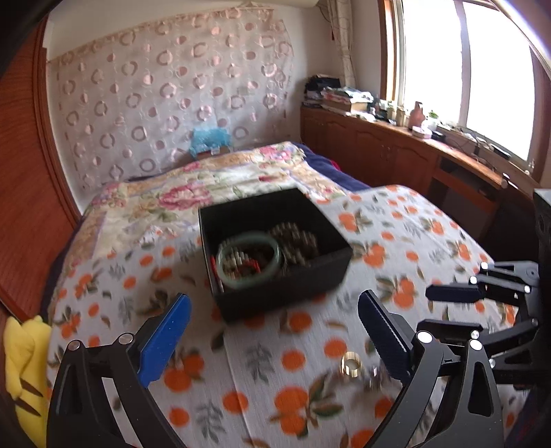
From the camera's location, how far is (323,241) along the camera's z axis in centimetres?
23.0

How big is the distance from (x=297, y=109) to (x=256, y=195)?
2134 millimetres

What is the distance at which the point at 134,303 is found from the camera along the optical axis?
0.647 feet

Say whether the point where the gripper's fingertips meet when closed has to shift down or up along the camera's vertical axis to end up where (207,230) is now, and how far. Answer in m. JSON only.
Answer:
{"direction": "up", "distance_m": 0.040}

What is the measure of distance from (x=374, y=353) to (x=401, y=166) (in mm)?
1401

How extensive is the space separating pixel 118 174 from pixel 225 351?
82.50 inches

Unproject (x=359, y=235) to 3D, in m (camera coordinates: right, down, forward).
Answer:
(0.117, 0.002, 0.279)

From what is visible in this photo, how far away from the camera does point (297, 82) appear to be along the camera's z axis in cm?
175.9

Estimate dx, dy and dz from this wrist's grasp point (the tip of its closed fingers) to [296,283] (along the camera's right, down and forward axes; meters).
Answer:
(0.018, 0.007, 0.046)

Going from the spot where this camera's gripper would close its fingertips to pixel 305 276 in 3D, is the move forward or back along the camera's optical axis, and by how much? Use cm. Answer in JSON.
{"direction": "forward", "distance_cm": 4.4}

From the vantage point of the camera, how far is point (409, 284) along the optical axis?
0.211 m

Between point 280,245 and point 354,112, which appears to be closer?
point 280,245

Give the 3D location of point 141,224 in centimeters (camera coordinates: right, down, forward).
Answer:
(-58.9, -4.5, 79.6)

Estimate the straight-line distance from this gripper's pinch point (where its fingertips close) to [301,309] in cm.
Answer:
8.3

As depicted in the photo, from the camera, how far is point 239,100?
1.683 meters

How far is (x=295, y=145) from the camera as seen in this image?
1.412m

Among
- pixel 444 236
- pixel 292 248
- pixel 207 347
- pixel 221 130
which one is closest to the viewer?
pixel 207 347

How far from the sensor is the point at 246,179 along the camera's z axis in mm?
1068

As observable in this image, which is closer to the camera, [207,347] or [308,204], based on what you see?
[207,347]

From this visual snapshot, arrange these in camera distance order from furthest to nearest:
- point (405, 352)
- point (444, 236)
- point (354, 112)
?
point (354, 112)
point (444, 236)
point (405, 352)

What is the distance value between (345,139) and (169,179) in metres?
1.388

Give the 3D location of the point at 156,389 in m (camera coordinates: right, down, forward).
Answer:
(-0.106, 0.138, 0.129)

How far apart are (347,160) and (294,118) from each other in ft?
2.619

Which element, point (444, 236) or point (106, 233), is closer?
point (444, 236)

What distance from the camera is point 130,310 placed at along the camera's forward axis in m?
0.190

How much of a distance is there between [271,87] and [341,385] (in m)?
2.191

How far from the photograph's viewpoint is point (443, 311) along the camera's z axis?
6.93 inches
